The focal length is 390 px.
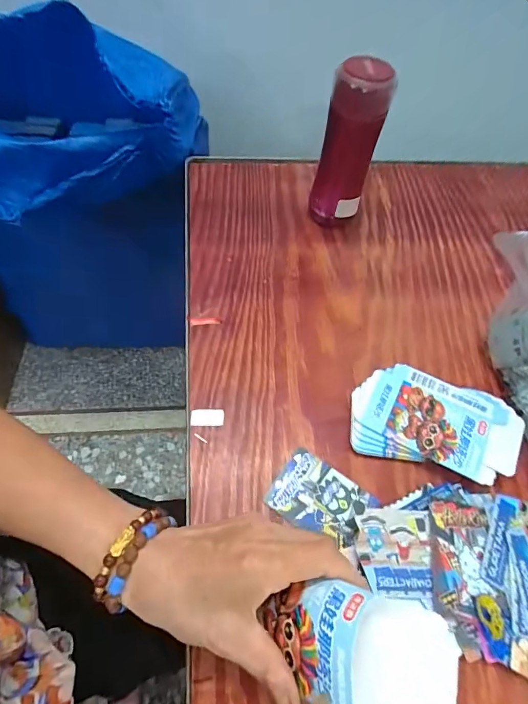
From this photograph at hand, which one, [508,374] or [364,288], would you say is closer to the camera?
[508,374]

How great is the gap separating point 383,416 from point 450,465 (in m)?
0.071

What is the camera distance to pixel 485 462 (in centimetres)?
35.5

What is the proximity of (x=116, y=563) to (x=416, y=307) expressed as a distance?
0.414 meters

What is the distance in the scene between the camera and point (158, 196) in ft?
2.016

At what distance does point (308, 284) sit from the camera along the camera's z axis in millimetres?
495

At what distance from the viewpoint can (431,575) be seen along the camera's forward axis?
30.6 cm

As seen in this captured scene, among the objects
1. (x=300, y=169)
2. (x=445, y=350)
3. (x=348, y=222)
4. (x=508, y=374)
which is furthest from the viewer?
(x=300, y=169)

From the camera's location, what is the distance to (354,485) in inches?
14.10

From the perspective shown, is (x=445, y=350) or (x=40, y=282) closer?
(x=445, y=350)

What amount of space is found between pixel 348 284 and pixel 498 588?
342 mm

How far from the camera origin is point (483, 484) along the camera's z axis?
0.347 m

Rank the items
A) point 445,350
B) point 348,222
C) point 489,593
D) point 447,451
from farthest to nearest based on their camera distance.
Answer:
point 348,222
point 445,350
point 447,451
point 489,593

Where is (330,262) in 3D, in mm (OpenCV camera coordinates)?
(88, -120, 517)

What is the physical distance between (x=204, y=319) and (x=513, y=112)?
1.945 ft

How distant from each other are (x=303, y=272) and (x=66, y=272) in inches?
23.38

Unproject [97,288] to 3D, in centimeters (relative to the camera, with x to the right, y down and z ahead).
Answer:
(-38.5, -14.6, 89.8)

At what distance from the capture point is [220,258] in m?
0.507

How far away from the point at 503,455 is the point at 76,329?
1027 millimetres

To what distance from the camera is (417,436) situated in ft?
1.199

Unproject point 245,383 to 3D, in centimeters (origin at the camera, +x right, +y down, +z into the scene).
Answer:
(-2.0, 3.4, 40.7)

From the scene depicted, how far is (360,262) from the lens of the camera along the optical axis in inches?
20.54

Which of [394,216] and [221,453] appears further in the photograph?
[394,216]
